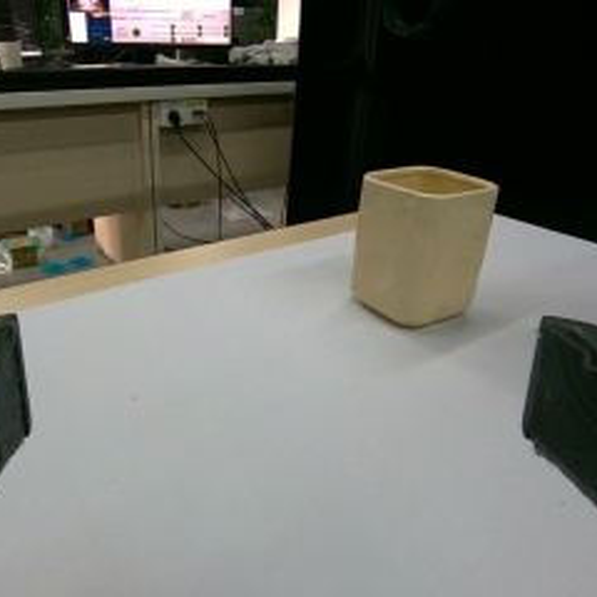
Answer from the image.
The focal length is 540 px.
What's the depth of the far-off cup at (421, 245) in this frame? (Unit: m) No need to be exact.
0.40 m.

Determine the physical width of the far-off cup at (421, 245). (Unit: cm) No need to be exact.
10 cm.

